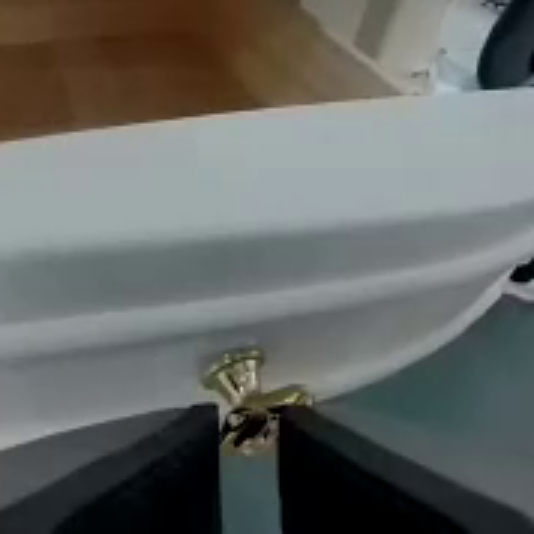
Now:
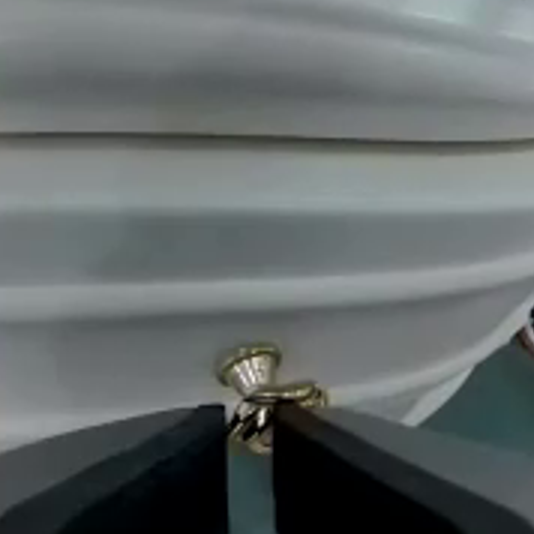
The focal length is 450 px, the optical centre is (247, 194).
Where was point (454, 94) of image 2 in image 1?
out of view
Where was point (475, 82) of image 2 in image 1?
out of view
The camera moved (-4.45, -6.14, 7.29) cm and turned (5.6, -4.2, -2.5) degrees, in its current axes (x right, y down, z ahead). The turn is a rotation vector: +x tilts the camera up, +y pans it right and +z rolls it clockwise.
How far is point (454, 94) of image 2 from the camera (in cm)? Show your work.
Match in image 1: out of view, so can't triangulate
Depth ≈ 10.3 cm
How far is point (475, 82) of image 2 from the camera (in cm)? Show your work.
Match in image 1: out of view, so can't triangulate
Depth ≈ 10.3 cm
